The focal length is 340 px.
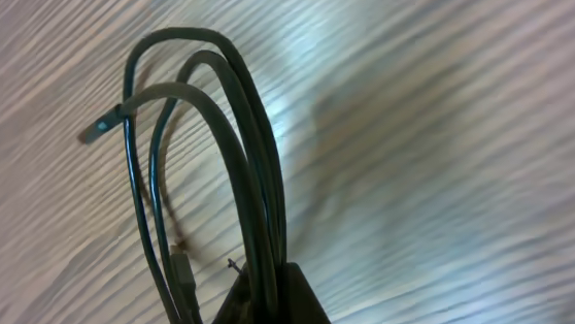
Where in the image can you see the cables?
[266,168]

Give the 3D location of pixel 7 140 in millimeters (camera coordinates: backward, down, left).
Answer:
(-211, -14, 182)

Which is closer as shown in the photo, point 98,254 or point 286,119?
point 286,119

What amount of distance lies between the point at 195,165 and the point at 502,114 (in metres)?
0.163

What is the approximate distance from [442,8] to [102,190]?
0.709 feet

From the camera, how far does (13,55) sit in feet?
0.644

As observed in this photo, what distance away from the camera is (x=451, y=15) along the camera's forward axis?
156 mm

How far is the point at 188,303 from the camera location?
21.1 cm

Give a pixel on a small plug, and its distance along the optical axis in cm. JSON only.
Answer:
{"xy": [98, 128], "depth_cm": 19.8}

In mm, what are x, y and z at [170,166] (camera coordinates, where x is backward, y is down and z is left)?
(-196, 3, 69)

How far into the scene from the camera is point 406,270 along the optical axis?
189 millimetres

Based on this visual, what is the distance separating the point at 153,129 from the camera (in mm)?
193

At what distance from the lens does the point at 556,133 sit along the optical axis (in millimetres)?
161

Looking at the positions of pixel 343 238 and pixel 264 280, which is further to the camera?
pixel 343 238

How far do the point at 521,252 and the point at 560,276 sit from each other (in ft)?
0.075

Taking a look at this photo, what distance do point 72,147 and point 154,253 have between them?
0.274 ft

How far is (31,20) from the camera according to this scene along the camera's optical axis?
189 millimetres

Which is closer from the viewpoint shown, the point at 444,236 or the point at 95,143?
the point at 444,236

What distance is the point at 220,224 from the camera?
0.656 ft
